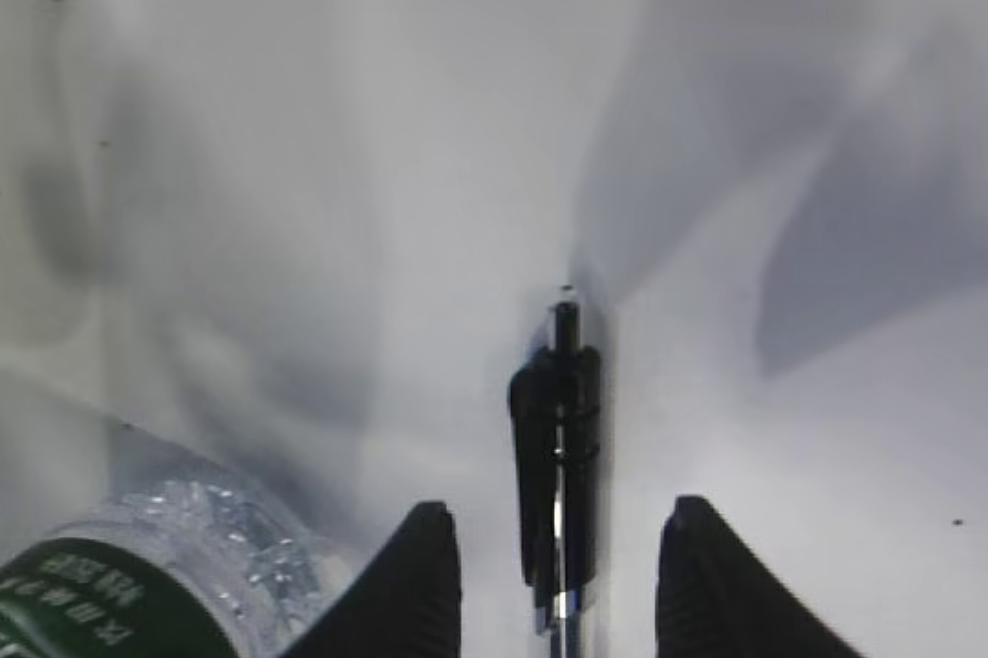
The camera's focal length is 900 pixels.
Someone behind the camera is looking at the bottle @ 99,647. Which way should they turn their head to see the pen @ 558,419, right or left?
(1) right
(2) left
(1) right
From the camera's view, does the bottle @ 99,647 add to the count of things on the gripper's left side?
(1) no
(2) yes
(2) yes
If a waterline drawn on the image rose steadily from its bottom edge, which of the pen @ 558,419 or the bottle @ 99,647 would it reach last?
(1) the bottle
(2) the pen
(2) the pen
